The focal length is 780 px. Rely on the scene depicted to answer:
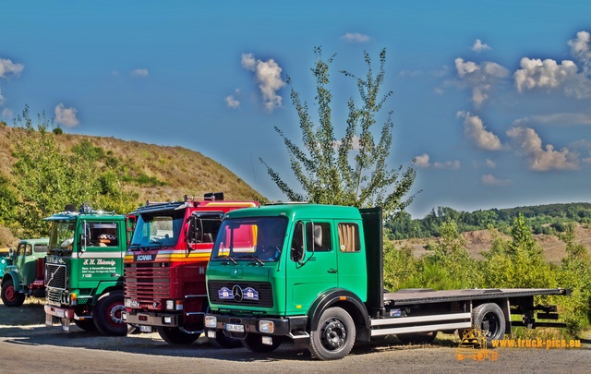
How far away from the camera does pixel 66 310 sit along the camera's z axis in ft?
66.2

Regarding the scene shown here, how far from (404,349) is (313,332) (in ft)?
10.9

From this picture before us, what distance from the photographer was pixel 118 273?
20.7 metres

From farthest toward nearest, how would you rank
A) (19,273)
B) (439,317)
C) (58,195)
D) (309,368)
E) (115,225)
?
(58,195) > (19,273) > (115,225) > (439,317) > (309,368)

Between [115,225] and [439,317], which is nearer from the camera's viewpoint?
[439,317]

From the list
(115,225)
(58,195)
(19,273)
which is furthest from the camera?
(58,195)

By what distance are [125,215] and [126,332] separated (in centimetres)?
311

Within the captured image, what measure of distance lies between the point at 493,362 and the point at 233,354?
521cm

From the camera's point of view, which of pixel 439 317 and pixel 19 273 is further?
pixel 19 273

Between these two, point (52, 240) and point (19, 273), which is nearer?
point (52, 240)

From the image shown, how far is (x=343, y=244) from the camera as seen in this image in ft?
49.6

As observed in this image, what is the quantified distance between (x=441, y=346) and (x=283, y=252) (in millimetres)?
5314

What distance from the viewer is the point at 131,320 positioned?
17.4m

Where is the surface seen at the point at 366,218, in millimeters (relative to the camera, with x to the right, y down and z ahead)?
(1427, 634, 15828)

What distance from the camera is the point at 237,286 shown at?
1471 centimetres

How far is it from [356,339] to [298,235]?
8.32 ft

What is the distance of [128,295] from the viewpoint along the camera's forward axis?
17.9 metres

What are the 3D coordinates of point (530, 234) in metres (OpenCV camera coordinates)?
(22.25, 4.46, 74.19)

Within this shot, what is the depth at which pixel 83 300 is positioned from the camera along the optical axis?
66.3 ft

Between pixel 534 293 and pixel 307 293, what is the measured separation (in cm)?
643

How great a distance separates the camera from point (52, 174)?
122 ft

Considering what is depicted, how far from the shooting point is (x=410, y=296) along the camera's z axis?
16.0 metres

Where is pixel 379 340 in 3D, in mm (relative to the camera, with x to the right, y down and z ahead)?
(1985, 3601, 18406)
